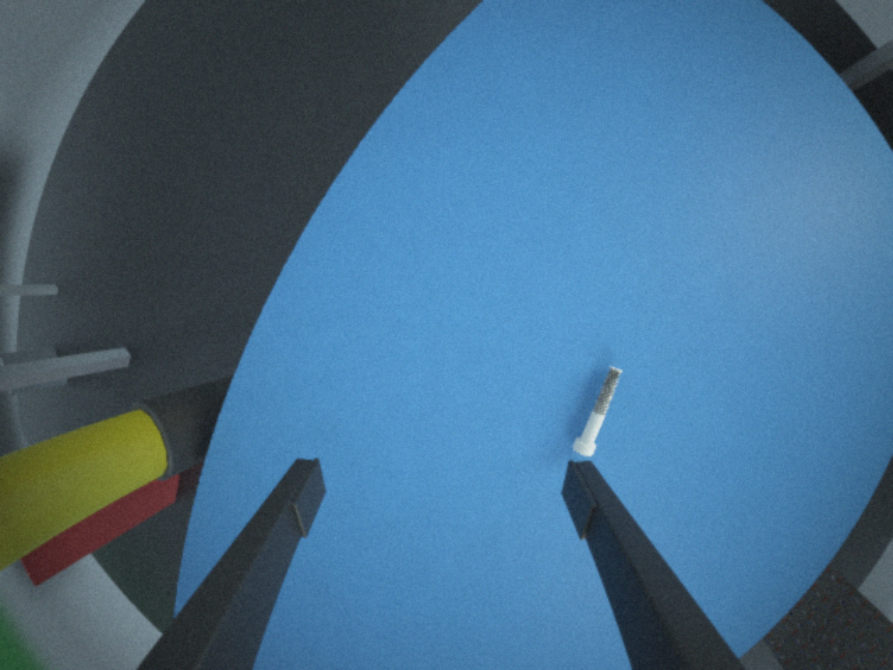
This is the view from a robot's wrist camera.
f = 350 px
| the bolt left/right from fingers | 4.0 in to the right |
| claw alignment to pixel (540,211) | 2.6 in to the right and 3.8 in up |
| fingertip distance (pixel (484,335)) | 5.3 in |
| pixel (395,419) from gripper fingertips | 5.5 in |
